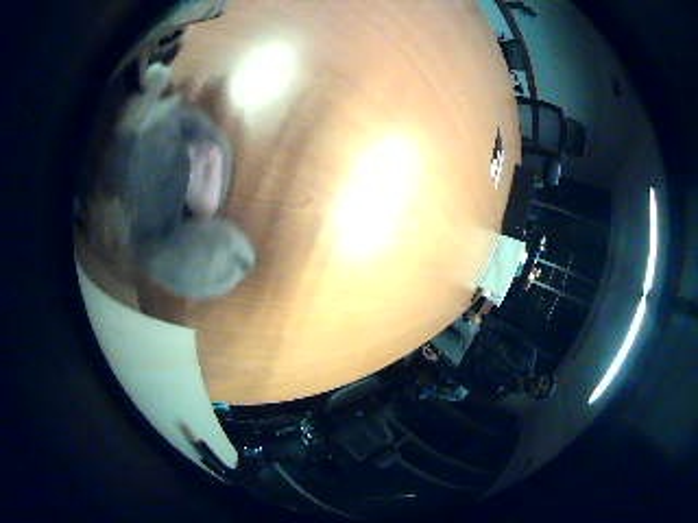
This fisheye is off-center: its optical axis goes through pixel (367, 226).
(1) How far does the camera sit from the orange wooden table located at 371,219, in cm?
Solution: roughly 16.9 centimetres
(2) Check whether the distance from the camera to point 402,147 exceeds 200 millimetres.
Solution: no
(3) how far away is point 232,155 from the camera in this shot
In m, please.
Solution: roughly 0.081 metres
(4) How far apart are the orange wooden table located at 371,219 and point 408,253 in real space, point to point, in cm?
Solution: roughly 9.8 centimetres
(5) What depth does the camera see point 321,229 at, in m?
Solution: roughly 0.138 metres
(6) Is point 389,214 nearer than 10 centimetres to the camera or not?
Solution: no
